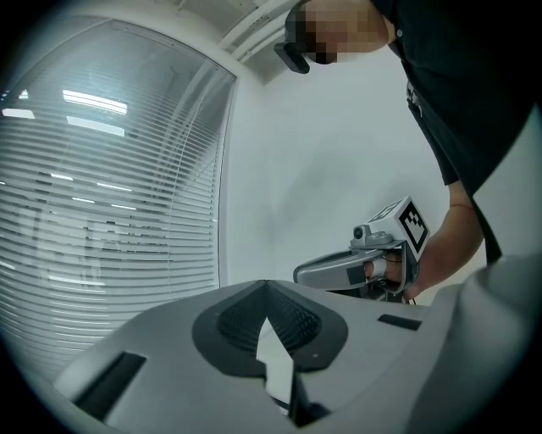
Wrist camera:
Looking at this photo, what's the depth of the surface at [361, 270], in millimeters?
120
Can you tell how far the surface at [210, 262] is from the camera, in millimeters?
423
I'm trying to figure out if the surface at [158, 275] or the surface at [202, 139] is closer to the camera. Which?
surface at [158, 275]
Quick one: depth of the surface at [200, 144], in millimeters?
458
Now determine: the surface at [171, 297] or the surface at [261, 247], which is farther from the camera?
surface at [261, 247]
